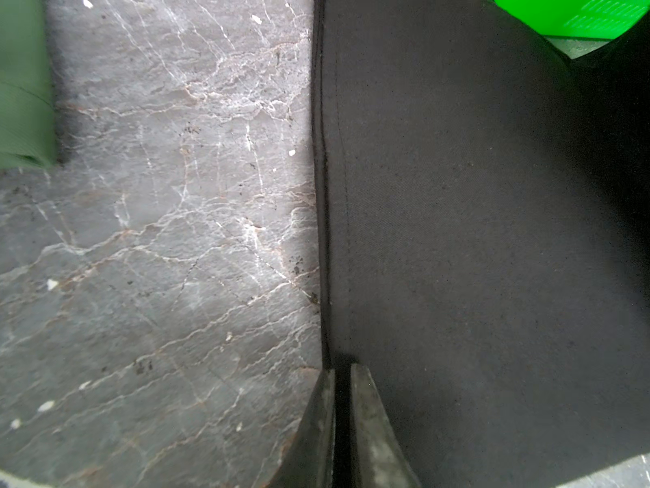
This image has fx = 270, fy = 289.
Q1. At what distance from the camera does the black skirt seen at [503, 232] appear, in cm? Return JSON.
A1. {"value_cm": 12}

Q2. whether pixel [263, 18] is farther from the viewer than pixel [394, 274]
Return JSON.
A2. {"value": true}

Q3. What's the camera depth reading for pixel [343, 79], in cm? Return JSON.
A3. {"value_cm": 14}

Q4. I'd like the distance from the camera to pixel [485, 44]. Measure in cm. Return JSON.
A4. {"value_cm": 16}

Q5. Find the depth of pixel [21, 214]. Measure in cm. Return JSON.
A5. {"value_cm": 10}

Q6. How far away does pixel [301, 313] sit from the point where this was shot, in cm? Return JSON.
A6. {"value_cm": 11}

